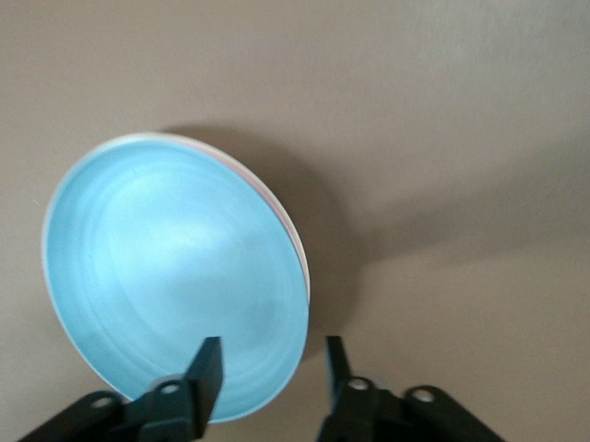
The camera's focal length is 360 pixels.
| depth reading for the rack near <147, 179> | can't see any rack |
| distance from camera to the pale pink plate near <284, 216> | 20 centimetres |
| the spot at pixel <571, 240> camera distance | 21 centimetres |
